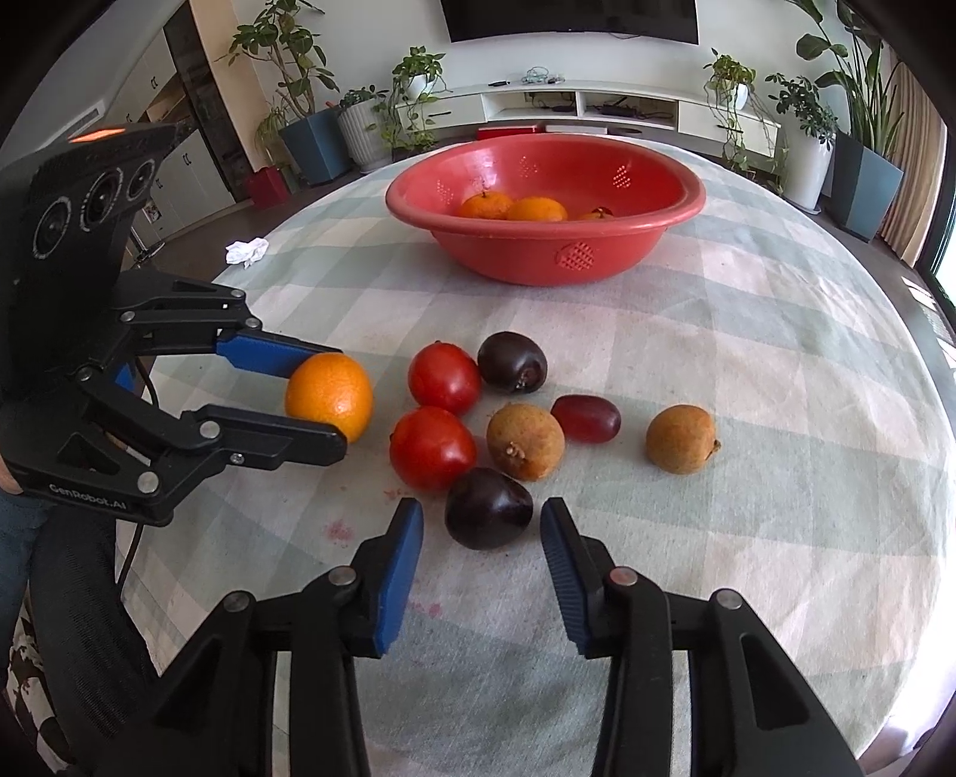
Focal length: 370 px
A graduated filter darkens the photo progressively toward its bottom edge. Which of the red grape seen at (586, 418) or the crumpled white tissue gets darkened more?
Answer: the red grape
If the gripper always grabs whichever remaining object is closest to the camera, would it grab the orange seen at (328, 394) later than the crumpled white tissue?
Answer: no
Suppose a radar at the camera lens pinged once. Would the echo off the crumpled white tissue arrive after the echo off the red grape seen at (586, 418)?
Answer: yes
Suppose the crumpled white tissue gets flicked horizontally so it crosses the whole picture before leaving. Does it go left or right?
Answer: right
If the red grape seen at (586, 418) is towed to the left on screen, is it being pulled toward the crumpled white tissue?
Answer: yes
